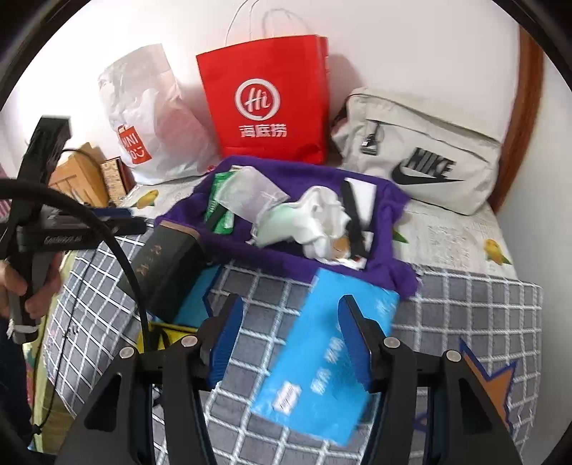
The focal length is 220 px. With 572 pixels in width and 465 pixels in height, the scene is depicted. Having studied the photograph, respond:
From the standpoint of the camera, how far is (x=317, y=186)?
283mm

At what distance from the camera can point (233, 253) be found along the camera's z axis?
28.2 cm

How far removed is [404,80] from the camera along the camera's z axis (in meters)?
0.326

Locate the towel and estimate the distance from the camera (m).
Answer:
(250, 247), 0.270 m

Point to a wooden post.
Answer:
(526, 118)

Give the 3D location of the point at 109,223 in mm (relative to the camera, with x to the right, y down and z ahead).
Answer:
(-158, -17, 142)

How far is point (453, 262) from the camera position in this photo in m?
0.272

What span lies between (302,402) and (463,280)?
10.34 inches

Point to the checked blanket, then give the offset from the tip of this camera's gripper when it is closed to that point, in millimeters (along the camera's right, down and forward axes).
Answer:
(465, 322), offset (227, 67, 77)

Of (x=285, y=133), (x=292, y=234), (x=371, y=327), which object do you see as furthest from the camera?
(x=285, y=133)

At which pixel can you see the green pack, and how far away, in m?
(225, 221), 0.338 m

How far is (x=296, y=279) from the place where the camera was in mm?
275

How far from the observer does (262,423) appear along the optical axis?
0.548 feet

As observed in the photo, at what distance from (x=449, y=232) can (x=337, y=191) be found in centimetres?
21.5

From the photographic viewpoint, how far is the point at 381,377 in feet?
0.203

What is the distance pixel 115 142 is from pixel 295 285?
87.1cm

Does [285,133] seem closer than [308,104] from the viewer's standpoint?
No

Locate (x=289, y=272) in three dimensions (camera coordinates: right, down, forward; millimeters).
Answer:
(-2, 36, 270)

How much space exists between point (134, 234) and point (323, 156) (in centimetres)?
35.5

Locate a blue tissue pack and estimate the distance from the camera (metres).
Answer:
[322, 361], 0.159 metres

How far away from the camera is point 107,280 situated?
0.292 m

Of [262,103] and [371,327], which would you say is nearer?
[371,327]
